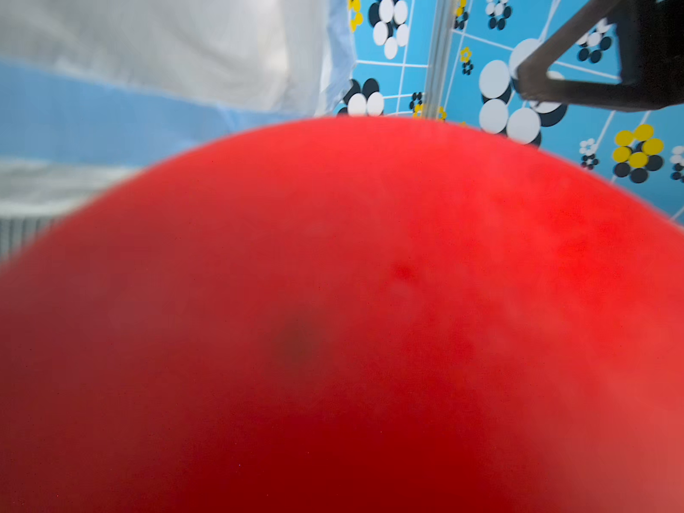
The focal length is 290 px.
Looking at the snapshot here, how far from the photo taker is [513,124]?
61.5 cm

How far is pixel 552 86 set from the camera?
0.408ft

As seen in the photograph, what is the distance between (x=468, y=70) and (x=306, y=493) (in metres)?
0.83

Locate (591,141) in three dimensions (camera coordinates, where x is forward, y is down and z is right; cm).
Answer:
(51.0, -21.9, 50.7)

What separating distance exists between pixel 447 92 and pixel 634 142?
424 mm

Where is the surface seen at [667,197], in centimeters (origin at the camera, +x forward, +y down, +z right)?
(44.3, -10.0, 59.6)

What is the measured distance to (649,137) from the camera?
437 mm

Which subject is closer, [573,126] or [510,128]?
[573,126]

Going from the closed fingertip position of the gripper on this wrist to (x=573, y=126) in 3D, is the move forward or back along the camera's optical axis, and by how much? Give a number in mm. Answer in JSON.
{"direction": "forward", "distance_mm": 431}

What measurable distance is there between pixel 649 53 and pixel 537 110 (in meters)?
0.58

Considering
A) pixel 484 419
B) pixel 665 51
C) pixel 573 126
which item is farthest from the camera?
pixel 573 126

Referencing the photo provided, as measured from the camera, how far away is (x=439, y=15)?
2.092 feet

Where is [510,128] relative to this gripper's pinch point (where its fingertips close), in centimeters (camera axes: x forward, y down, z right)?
(52.6, -33.0, 38.9)

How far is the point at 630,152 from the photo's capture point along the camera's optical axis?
466 mm

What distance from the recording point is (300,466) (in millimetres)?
34

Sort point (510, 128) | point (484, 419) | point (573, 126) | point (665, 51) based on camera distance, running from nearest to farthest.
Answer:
point (484, 419), point (665, 51), point (573, 126), point (510, 128)

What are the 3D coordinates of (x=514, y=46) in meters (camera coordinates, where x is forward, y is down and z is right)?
(0.560, -0.430, 0.376)

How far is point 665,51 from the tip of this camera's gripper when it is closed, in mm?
198

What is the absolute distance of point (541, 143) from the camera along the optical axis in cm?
58.4

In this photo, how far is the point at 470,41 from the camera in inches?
24.74

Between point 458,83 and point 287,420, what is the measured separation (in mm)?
838

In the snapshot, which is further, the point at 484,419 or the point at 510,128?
the point at 510,128

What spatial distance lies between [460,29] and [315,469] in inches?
33.79

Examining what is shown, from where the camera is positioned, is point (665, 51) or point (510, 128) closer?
point (665, 51)

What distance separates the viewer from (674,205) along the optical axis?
1.442 feet
